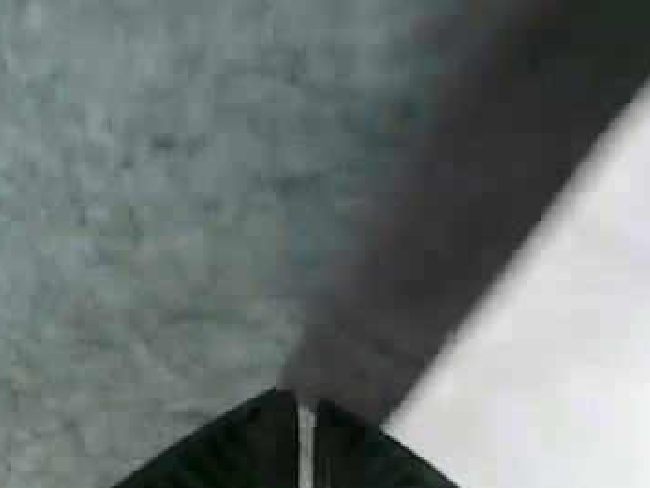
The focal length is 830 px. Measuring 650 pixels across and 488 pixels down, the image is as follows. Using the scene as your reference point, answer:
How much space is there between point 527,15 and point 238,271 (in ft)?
0.238

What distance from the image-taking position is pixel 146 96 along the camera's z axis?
0.152m

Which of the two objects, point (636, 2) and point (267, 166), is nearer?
point (636, 2)

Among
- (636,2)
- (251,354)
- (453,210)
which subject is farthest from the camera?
(251,354)

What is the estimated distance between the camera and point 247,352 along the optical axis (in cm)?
17.6

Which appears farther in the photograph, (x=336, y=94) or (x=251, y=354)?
(x=251, y=354)

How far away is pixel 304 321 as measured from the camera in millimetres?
171

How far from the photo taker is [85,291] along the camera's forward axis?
172 mm

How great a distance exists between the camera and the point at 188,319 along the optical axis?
17.3 centimetres

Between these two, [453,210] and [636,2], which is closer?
[636,2]

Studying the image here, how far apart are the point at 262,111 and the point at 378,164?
0.076ft

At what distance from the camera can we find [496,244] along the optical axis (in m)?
0.157

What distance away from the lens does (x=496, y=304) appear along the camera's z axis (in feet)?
0.526

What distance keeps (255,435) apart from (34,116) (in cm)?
7.6

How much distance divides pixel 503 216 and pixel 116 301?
0.264 ft

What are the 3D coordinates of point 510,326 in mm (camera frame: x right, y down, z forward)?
(36, 16, 160)

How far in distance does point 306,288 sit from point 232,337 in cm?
2.0

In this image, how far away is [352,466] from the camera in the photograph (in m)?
0.116

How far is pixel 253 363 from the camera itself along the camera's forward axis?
0.177 metres

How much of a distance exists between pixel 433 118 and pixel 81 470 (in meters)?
0.116

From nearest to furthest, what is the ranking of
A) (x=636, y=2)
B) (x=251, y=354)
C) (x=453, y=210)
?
(x=636, y=2)
(x=453, y=210)
(x=251, y=354)

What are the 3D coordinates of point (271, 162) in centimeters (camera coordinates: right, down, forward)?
(-1.0, -1.5, 15.6)

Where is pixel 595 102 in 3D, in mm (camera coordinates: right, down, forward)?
(47, -24, 144)
